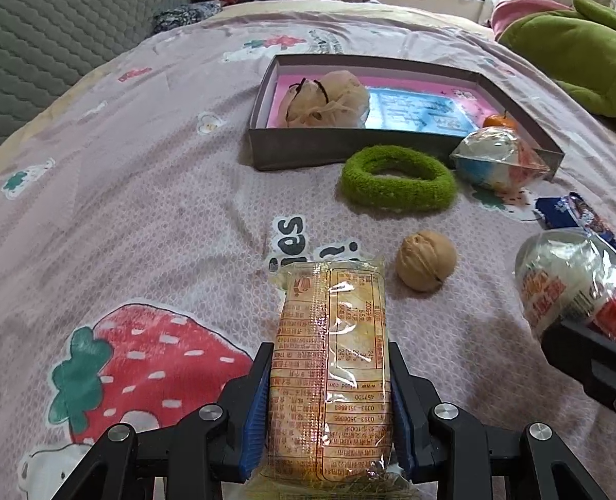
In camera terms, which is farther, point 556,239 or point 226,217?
point 226,217

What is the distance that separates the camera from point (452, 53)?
1.648 ft

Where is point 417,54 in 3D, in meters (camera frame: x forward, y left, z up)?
(0.481, -0.193, 0.364)

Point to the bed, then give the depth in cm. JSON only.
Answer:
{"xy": [141, 204], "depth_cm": 20.8}

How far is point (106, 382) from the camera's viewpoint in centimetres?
12.0

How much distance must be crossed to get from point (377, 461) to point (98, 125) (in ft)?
1.418

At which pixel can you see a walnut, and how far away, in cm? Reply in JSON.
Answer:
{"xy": [426, 260], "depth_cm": 14.8}

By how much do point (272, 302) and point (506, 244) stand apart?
14.9cm

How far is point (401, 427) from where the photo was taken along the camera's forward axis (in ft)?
0.241

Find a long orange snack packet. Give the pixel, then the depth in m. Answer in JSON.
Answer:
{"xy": [331, 379], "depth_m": 0.091}

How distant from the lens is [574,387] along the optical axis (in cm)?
10.7

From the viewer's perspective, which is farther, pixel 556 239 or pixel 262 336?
pixel 262 336

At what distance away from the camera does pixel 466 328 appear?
5.42 inches

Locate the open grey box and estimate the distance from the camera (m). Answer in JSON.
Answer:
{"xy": [311, 149], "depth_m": 0.239}

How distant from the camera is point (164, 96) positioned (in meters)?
0.353

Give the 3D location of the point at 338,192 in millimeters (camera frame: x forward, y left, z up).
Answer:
(220, -21, 41)

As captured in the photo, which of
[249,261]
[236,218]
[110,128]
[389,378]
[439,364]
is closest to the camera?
[389,378]

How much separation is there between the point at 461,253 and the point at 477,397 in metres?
0.088

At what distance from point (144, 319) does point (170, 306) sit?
16mm

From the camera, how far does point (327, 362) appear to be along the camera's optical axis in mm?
95

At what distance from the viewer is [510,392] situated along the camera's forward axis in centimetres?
11.3
